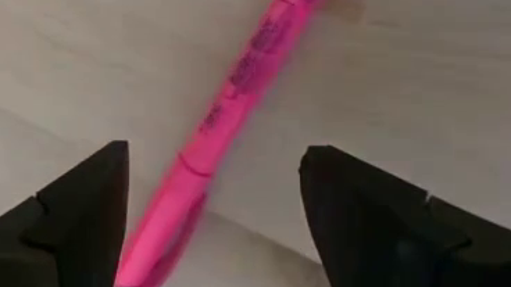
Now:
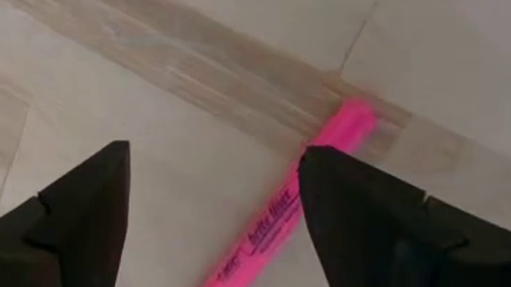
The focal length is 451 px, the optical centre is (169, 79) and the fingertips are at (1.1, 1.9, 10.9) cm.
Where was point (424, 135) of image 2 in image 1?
out of view
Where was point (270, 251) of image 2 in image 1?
[256, 90]
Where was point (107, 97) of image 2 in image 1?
out of view
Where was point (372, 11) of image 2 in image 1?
out of view
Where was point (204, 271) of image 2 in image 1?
[187, 127]
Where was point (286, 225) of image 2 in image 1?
[273, 57]
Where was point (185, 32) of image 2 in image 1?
out of view
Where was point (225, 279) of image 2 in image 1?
[208, 130]
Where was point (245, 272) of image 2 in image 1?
[229, 118]
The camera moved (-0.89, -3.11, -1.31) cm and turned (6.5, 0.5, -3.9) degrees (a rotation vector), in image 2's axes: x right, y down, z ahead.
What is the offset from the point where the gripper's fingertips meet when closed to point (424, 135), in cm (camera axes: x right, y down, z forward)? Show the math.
Same point in image 1: out of view, so can't triangulate
Depth by eye ≈ 11.5 cm
Right of the camera = (x - centre x) × depth / focal length = (424 - 169) × 11.5 / 451 = 6.5 cm
Down from the camera = (y - centre y) × depth / focal length = (135 - 79) × 11.5 / 451 = 1.4 cm
Offset = (right, down, depth) - fingertips = (6.5, 1.4, 11.5) - (1.1, 1.9, 10.9) = (5.4, -0.5, 0.6) cm
If I closed now, would that point be between the fingertips? no
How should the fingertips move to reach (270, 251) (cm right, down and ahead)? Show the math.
Same point in image 1: (256, 90)
Lens distortion: small
Corrected for the turn = (256, 90) rotated by (-6.5, -0.5, 3.9) degrees = (250, 147)
Parallax in y = 147 - 251 = -104 px
Pixels from centre = 147 - 79 = 68 px
Depth = (focal length × move down - pixels from centre × move ahead) / parallax = (451 × (-3.11) - 68 × (-1.31)) / (-104) = (-1402.61 - (-89.08)) / (-104) = -1313.53 / (-104) = 12.6 cm
Right of the camera = (x - centre x) × depth / focal length = (270 - 169) × 12.6 / 451 = 2.8 cm
Down from the camera = (y - centre y) × depth / focal length = (251 - 79) × 12.6 / 451 = 4.8 cm
Offset = (right, down, depth) - fingertips = (2.8, 4.8, 12.6) - (1.1, 1.9, 10.9) = (1.7, 2.9, 1.7) cm
If I closed now, would that point be between the fingertips? no
